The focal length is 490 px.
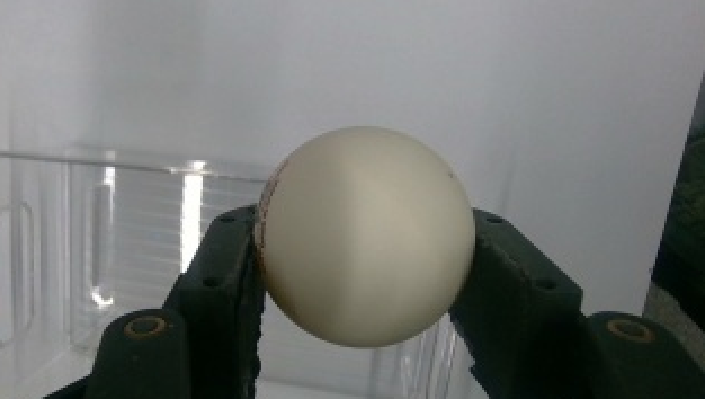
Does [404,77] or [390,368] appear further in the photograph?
[390,368]

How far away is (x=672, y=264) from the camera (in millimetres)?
521

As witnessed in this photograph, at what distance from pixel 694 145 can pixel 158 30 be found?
407 mm

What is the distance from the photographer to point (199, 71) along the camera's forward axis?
0.303 m

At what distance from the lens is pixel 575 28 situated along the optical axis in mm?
290

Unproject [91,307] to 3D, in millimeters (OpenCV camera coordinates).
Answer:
(-189, 78, 337)

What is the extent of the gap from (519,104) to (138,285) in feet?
0.906

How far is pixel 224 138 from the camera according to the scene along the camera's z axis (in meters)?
0.310

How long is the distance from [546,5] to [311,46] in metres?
0.135

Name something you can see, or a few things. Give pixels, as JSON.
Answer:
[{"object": "white ball", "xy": [361, 235]}]

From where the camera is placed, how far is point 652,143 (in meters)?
0.301

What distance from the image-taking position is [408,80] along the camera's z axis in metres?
0.299

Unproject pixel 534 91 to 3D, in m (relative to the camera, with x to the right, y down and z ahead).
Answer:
(0.106, -0.063, 0.298)

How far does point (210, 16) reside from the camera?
296mm

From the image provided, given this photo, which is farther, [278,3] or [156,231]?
[156,231]

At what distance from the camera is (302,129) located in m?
0.307

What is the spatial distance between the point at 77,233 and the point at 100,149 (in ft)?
0.205
